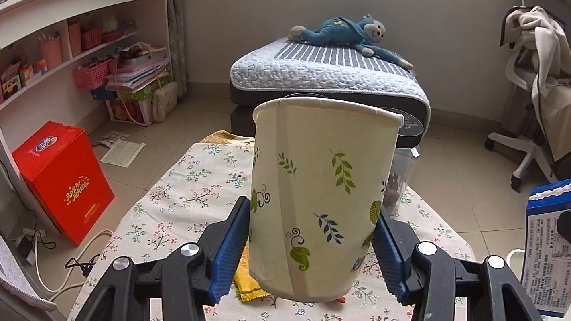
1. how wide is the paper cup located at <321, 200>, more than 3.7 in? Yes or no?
No
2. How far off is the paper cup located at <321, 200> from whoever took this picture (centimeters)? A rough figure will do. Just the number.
9
